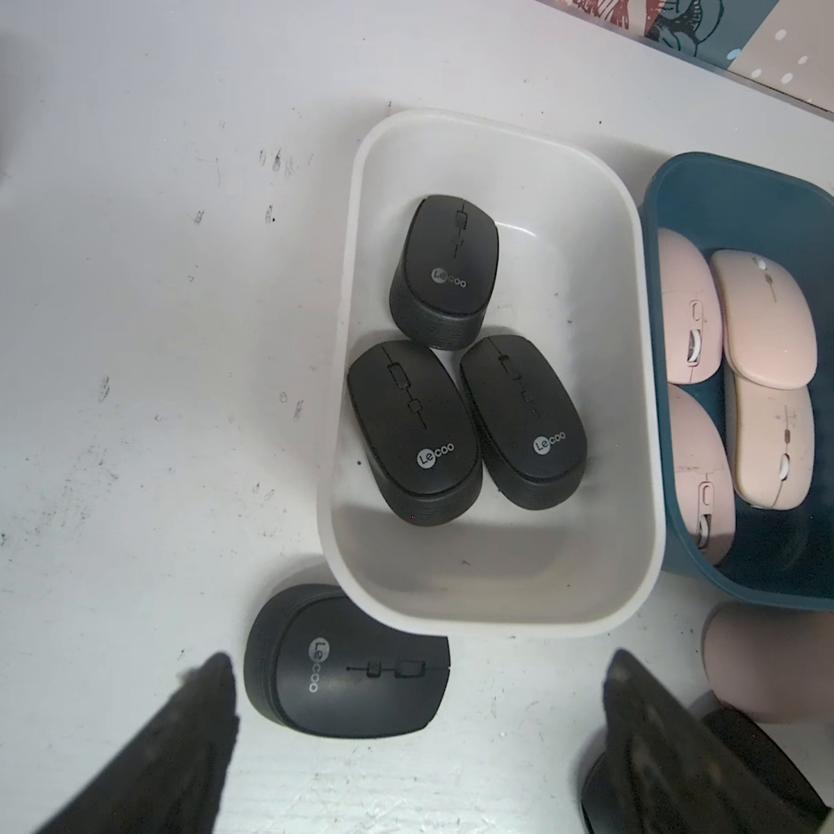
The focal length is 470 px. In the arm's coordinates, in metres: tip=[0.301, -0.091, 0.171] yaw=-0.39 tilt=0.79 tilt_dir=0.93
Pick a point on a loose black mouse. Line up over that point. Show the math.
Loose black mouse: at (344, 668)
Going straight down, the gripper lands at: (348, 607)
Offset right in the picture ≈ -0.001 m
Offset up in the picture ≈ -0.023 m
Picture right, in the arm's axes = (cos(yaw), sin(yaw)) = (cos(-0.39), sin(-0.39)) = (0.925, -0.380)
Picture up, in the arm's axes = (-sin(yaw), cos(yaw)) = (0.380, 0.925)
Move = offset right * picture right + offset up * picture up = -0.001 * (0.925, -0.380) + (-0.023) * (0.380, 0.925) = (-0.010, -0.021) m
Target = tip + move = (0.301, -0.091) + (-0.010, -0.021) = (0.291, -0.112) m
Length of the move = sqrt((-0.010)^2 + (-0.021)^2) = 0.023 m
Lined up before moving (within 0.02 m)? 0.023 >= 0.02, so no
